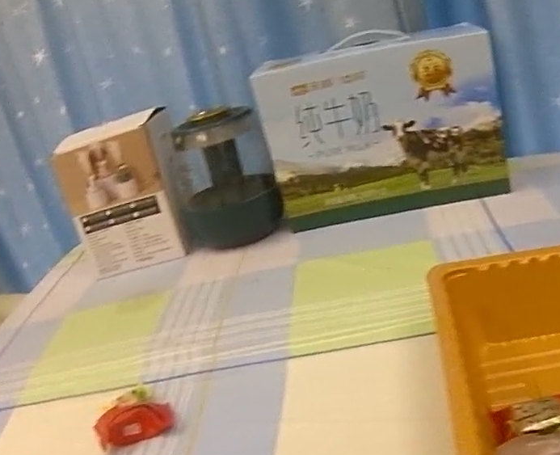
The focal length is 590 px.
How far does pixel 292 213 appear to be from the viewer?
0.74m

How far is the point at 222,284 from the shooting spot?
2.209ft

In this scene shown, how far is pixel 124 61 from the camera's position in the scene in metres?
1.09

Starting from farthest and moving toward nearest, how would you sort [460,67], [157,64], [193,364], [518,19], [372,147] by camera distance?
[157,64]
[518,19]
[372,147]
[460,67]
[193,364]

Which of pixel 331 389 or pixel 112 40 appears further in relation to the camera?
pixel 112 40

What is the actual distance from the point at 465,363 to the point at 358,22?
0.60 meters

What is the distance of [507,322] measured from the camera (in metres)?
0.44

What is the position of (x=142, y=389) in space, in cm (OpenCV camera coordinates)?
(-12.2, 13.6, 50.6)

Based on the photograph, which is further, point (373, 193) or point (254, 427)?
point (373, 193)

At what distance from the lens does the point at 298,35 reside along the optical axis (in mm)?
998

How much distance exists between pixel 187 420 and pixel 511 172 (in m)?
0.53

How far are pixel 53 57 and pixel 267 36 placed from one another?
453 mm

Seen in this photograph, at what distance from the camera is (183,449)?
43.5cm

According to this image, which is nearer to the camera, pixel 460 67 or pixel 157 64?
pixel 460 67

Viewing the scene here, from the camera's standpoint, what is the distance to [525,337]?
1.437 feet

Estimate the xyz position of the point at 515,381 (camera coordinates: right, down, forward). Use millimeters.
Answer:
(168, 106, 400)

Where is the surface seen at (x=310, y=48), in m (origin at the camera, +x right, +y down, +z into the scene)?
(0.044, -0.305, 0.999)

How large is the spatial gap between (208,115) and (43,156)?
0.76 metres

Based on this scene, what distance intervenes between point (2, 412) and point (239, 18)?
704 millimetres

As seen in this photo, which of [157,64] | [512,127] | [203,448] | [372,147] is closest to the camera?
[203,448]

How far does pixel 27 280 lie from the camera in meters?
1.48

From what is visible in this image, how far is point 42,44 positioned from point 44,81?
0.253ft

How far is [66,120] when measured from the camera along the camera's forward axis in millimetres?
1195
